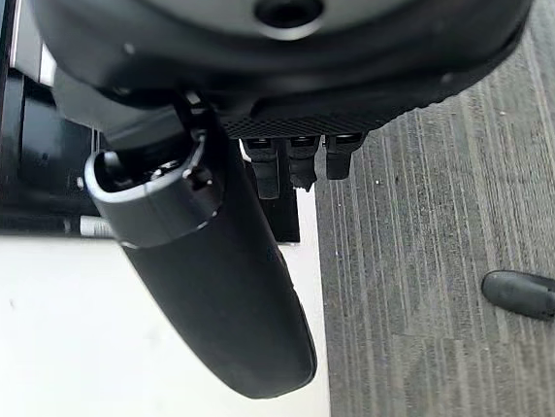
the spot at pixel (x=382, y=251) distance to camera:
25.6 inches
dist the spot at pixel (x=504, y=70) to the spot at pixel (x=61, y=350):
31.0 inches
est. distance the spot at pixel (x=457, y=380) to the spot at pixel (x=195, y=294):
26.4 inches
the spot at pixel (x=382, y=251) → the spot at pixel (x=538, y=309) length:
10.4 inches
farther from viewpoint the spot at pixel (x=209, y=199) vs the spot at pixel (x=457, y=380):
the spot at pixel (x=457, y=380)
the spot at pixel (x=195, y=294) distance to camera:
2.7 inches
the spot at pixel (x=61, y=350) compared to the spot at pixel (x=538, y=309), nearer:
the spot at pixel (x=61, y=350)
